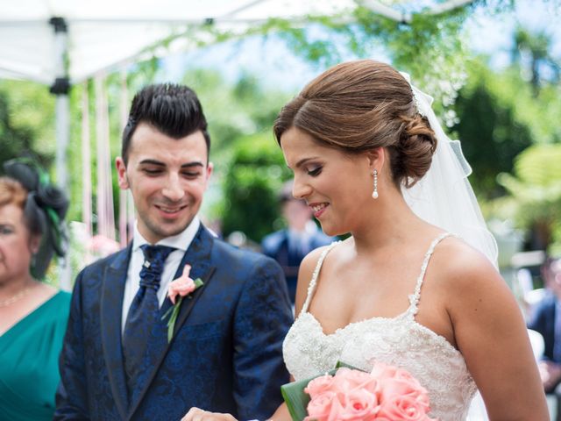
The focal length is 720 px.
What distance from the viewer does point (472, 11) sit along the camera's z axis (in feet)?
11.9

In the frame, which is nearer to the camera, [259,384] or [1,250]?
[259,384]

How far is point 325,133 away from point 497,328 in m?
0.72

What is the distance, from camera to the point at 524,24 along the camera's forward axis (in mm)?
3961

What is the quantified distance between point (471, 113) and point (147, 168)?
17832 millimetres

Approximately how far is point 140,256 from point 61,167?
2586mm

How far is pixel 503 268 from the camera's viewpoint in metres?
15.1

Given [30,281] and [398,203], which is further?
[30,281]

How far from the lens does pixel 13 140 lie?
16.8 metres

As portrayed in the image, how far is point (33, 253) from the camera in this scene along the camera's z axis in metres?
3.49

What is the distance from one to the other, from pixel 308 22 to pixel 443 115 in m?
1.11

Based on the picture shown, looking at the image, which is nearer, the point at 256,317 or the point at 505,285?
the point at 505,285

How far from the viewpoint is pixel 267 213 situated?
47.3ft

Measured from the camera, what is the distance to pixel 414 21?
146 inches

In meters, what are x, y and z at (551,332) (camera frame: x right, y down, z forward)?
(2.41, 1.09, 6.38)

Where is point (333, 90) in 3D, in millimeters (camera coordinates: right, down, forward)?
(159, -359, 2152)

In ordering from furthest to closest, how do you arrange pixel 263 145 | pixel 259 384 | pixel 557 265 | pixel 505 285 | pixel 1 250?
1. pixel 263 145
2. pixel 557 265
3. pixel 1 250
4. pixel 259 384
5. pixel 505 285

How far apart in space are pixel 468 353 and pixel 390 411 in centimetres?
41

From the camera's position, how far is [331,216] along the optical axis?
2145mm

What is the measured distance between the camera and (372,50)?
153 inches

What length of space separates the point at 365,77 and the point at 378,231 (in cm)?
48

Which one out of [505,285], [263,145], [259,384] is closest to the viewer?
[505,285]

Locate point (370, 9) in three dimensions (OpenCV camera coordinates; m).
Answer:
(0.45, -1.02, 3.63)
